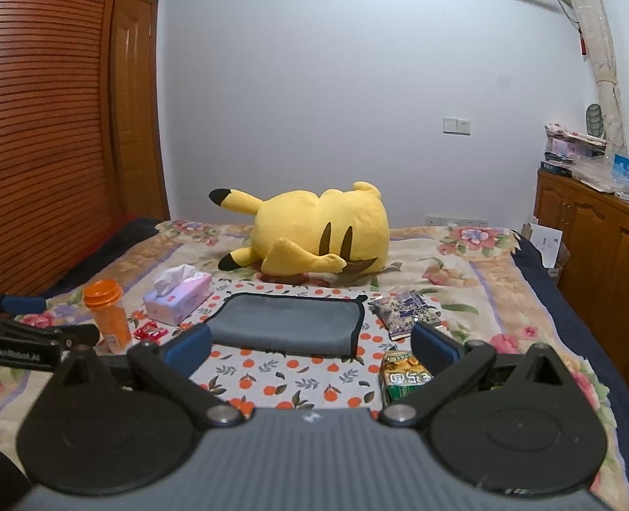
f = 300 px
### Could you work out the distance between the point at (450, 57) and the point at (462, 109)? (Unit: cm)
33.7cm.

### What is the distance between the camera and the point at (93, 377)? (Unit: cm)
6.1cm.

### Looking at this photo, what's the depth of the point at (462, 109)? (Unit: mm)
1487mm.

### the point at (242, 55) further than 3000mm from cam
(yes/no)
No.

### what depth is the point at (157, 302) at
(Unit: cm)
57.7cm.

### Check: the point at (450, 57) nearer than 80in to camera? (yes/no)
Yes.

